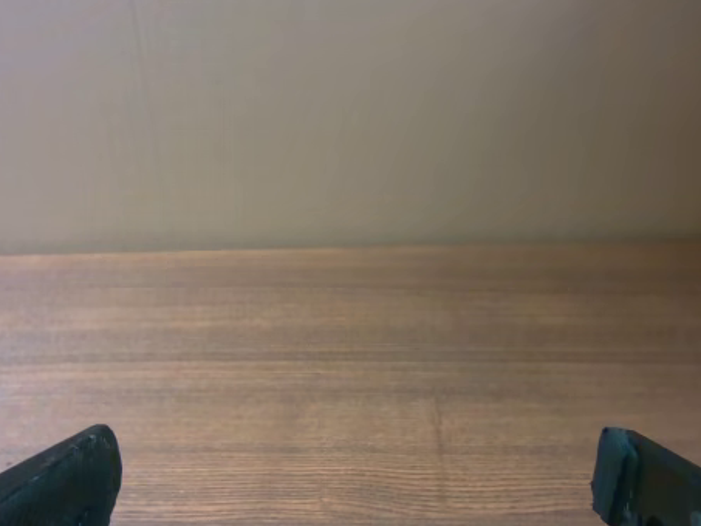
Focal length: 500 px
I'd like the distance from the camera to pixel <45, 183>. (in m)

Close to 0.617 m.

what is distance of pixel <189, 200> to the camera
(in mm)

That's 628 mm.

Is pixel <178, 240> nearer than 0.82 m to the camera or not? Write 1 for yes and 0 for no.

1

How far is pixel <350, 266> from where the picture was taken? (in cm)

Around 58.4 cm.

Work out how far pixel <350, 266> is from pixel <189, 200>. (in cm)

roughly 22.0 cm

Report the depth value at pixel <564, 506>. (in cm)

Maybe 28.9 cm.

